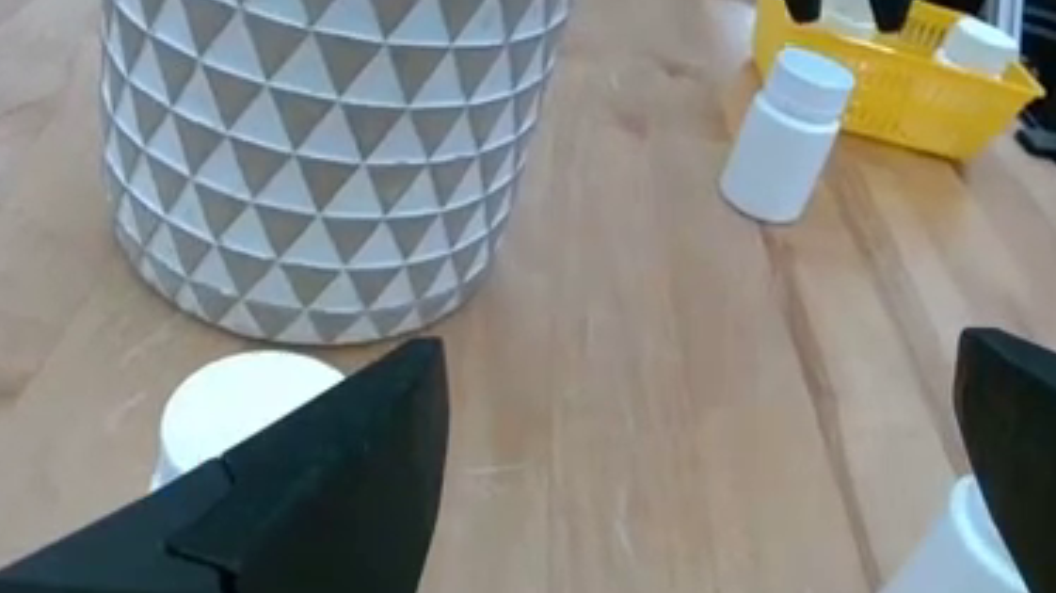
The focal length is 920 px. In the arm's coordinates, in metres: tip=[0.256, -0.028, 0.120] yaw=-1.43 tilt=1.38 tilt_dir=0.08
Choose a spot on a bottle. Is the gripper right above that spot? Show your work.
Bottle: at (789, 122)
Spot straight below the gripper: below the image
Gap right in the image ≈ 0.090 m
Gap up in the image ≈ 0.268 m
Image right, in the arm's axes = (cos(yaw), sin(yaw)) = (cos(-1.43), sin(-1.43)) = (0.140, -0.990)
Image up, in the arm's axes = (-sin(yaw), cos(yaw)) = (0.990, 0.140)
Move = gap right · image right + gap up · image up = 0.090 · (0.140, -0.990) + 0.268 · (0.990, 0.140) = (0.278, -0.052) m
Goal = tip + move = (0.256, -0.028) + (0.278, -0.052) = (0.534, -0.080) m
Distance to move = √(0.278² + (-0.052)²) = 0.283 m
Lined up (within 0.02 m)? 0.283 ≥ 0.02, so no
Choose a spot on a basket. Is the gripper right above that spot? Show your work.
Basket: at (933, 108)
Spot straight below the gripper: below the image
Gap right in the image ≈ 0.201 m
Gap up in the image ≈ 0.376 m
Image right, in the arm's axes = (cos(yaw), sin(yaw)) = (cos(-1.43), sin(-1.43)) = (0.140, -0.990)
Image up, in the arm's axes = (-sin(yaw), cos(yaw)) = (0.990, 0.140)
Move = gap right · image right + gap up · image up = 0.201 · (0.140, -0.990) + 0.376 · (0.990, 0.140) = (0.400, -0.146) m
Goal = tip + move = (0.256, -0.028) + (0.400, -0.146) = (0.656, -0.174) m
Distance to move = √(0.400² + (-0.146)²) = 0.426 m
Lined up (within 0.02 m)? 0.426 ≥ 0.02, so no
